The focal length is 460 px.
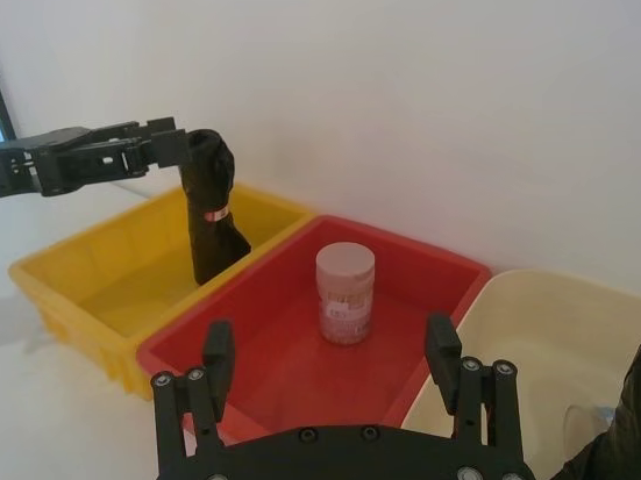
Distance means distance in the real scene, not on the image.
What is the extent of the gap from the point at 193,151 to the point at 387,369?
249 millimetres

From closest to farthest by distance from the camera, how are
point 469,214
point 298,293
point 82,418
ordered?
point 82,418 < point 469,214 < point 298,293

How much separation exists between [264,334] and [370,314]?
99mm

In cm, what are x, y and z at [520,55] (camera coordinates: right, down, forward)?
(14.2, -13.1, 32.2)

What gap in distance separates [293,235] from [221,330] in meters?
0.277

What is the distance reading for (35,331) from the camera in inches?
16.64

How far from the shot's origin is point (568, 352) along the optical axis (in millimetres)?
385

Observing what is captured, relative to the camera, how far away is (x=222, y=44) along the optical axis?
0.467m

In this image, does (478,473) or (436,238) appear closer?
(478,473)

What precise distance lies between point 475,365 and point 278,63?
14.59 inches

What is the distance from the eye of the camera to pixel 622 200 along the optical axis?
1.090 ft

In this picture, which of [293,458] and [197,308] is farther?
[197,308]

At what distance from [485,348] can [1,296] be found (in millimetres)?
477

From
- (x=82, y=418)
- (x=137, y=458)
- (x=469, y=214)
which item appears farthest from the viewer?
(x=469, y=214)

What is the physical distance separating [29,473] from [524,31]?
0.463 meters

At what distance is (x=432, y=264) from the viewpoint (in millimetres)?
415

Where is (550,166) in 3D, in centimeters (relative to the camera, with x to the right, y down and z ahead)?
(17.5, -5.6, 34.9)

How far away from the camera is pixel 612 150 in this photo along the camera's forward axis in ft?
1.049

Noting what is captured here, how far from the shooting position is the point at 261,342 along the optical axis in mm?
413

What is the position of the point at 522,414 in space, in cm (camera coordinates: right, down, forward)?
(15.3, 13.2, 34.9)

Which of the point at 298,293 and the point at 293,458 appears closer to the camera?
the point at 293,458

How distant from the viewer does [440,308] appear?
0.429 m

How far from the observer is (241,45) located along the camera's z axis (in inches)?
17.89
